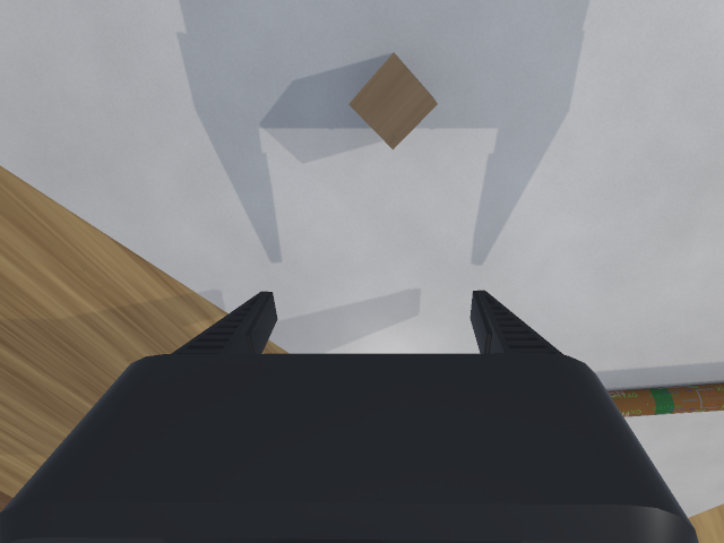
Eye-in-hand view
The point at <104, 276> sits 6.8 in from the camera.
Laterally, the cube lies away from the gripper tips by 0.3 in right.
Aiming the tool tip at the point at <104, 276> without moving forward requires 4.7 in left and 0.1 in up.
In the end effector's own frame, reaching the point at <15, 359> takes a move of 7.3 in left, 1.9 in down and 0.7 in forward.
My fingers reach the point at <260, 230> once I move 1.8 in left, 1.0 in up and 0.6 in forward.
